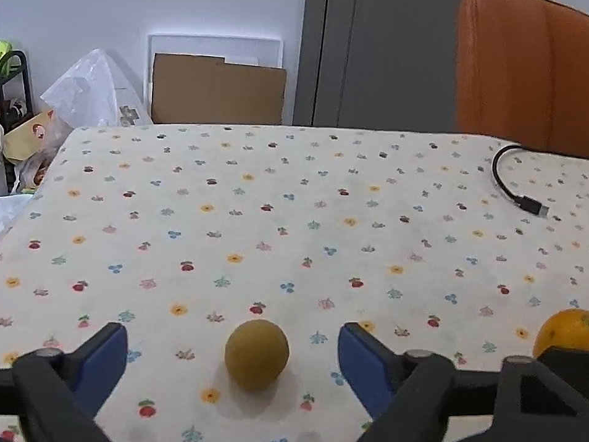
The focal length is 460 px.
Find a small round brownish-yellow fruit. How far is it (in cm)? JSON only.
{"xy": [257, 354], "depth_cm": 17.3}
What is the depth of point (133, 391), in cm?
17.5
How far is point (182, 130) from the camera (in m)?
0.375
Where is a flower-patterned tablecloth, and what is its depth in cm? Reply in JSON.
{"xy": [302, 205], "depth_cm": 29.1}
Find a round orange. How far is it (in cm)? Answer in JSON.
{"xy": [572, 332], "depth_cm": 14.4}
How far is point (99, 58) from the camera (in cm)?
136.6
